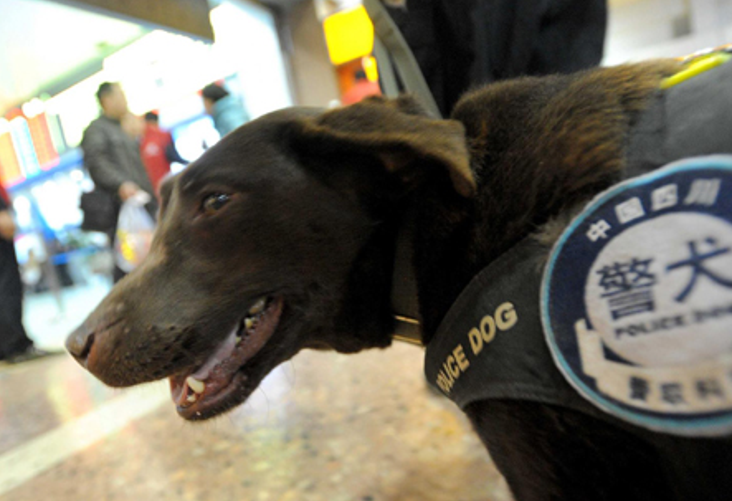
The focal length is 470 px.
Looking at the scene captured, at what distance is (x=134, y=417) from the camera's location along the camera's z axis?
2085 mm

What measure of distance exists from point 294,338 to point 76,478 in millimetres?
1234

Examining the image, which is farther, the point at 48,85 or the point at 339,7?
the point at 48,85

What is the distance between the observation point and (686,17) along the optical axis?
13485 mm

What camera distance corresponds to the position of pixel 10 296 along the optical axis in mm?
3663

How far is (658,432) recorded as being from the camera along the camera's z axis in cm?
48

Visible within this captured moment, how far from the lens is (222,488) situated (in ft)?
4.42

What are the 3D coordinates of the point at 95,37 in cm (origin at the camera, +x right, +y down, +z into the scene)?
(-394, -308, 703)

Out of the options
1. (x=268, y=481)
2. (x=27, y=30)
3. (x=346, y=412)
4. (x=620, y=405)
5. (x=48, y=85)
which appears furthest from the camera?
(x=48, y=85)

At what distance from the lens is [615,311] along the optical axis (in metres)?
0.48

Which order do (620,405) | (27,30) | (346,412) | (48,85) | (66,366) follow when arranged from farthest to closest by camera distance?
1. (48,85)
2. (27,30)
3. (66,366)
4. (346,412)
5. (620,405)

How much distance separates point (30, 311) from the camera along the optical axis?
319 inches

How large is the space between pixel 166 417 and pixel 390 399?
1027 millimetres

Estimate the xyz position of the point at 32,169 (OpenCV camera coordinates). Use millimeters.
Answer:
(-7090, -1700, 10092)

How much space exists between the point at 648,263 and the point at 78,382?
327 cm

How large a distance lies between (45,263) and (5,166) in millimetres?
5467

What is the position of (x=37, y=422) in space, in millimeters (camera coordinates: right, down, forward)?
(-1618, 848, 2262)

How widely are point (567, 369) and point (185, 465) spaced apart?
1.44 m

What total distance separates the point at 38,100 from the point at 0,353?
25.3ft

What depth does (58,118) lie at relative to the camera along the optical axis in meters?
9.44

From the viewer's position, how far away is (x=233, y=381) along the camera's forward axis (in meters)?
0.92

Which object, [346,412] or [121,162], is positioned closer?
[346,412]
